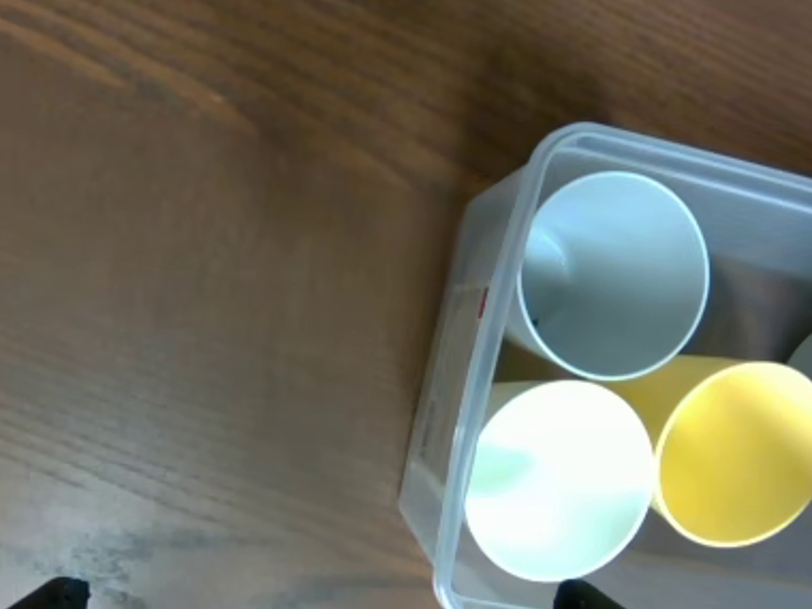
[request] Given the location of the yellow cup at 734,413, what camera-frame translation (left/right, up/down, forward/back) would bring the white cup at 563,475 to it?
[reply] 7.5 centimetres to the right, 2.3 centimetres up and 1.5 centimetres forward
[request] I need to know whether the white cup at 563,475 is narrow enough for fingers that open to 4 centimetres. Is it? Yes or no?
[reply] No
